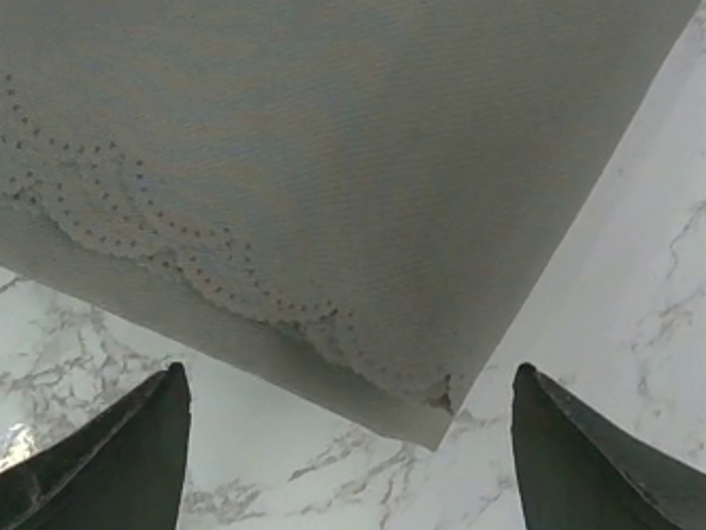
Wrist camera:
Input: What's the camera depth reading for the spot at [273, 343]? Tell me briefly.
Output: Around 0.210 m.
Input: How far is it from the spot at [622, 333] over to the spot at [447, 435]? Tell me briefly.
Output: approx 0.064 m
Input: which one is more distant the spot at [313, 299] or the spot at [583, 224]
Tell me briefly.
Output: Farther: the spot at [583, 224]
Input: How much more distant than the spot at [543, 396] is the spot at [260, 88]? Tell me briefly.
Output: The spot at [260, 88] is 0.073 m farther back.
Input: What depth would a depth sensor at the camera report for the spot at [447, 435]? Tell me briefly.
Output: 0.247 m.
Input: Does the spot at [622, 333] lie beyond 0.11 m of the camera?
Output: yes
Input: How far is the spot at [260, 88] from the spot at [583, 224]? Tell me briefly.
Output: Roughly 0.105 m in a straight line.
